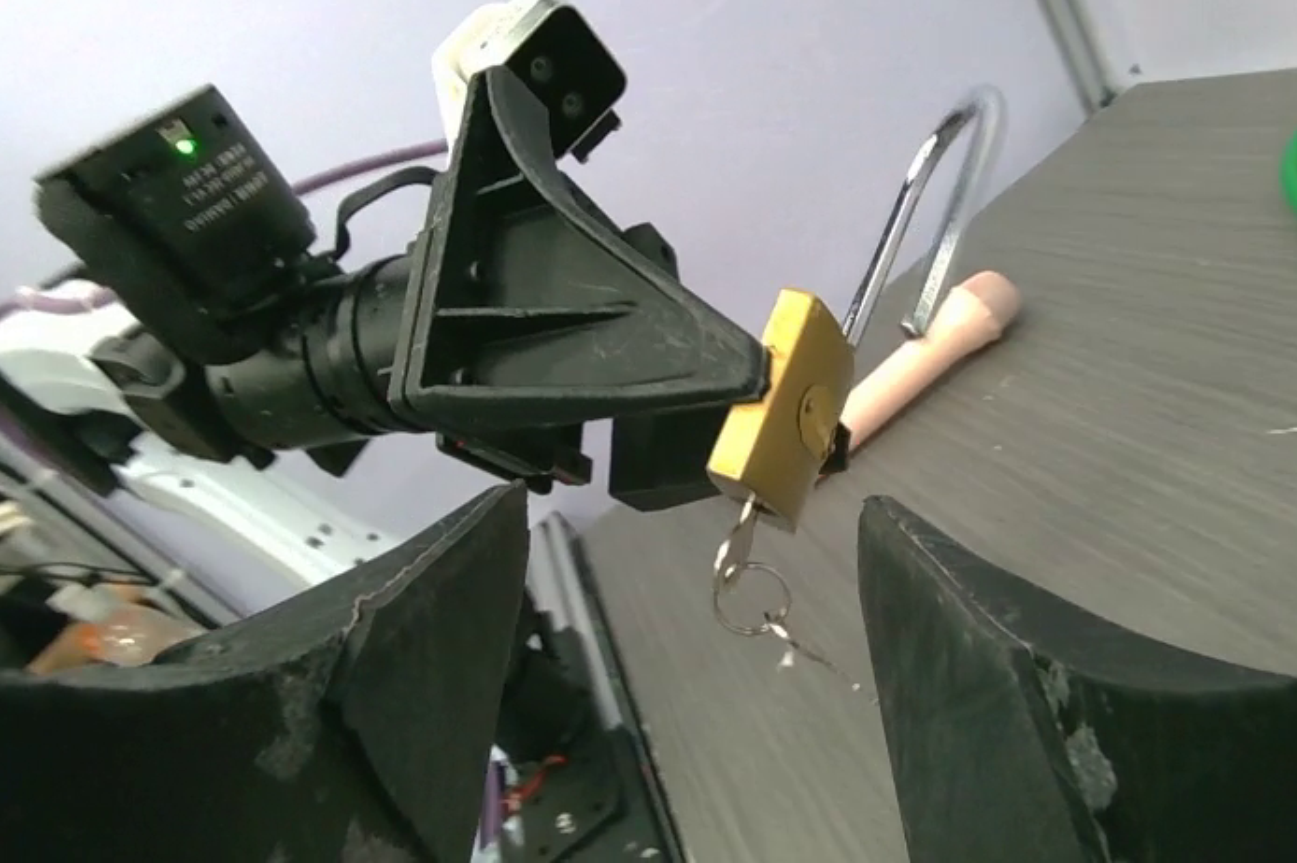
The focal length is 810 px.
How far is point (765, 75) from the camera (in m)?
0.764
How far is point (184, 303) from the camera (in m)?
0.246
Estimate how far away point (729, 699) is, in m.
0.487
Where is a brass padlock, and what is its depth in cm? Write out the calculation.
Position in the image: (774, 441)
Opposite edges: (751, 496), (830, 313)
Apparent size = √((830 - 751)² + (496 - 313)²) = 199 px
Real size ≈ 4.5 cm
Depth = focal length · real size / apparent size = 810 · 4.5 / 199 = 18.3 cm
